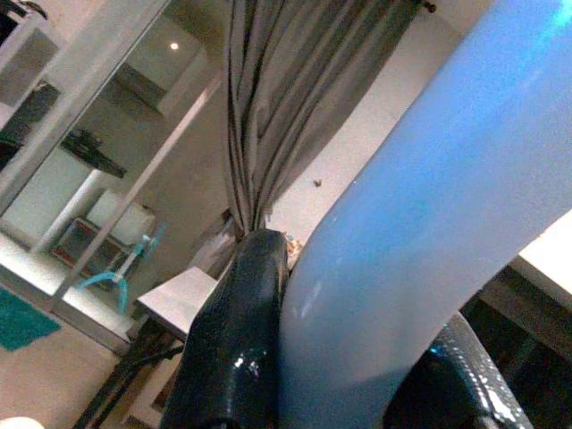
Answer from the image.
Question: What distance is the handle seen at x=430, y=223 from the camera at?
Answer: 0.063 metres

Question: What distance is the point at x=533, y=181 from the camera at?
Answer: 0.063 metres

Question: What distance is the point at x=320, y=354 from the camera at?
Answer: 0.057 metres

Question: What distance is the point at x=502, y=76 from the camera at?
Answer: 0.062 metres

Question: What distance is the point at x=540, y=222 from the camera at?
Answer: 0.065 metres

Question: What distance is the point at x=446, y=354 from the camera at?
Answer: 0.060 metres

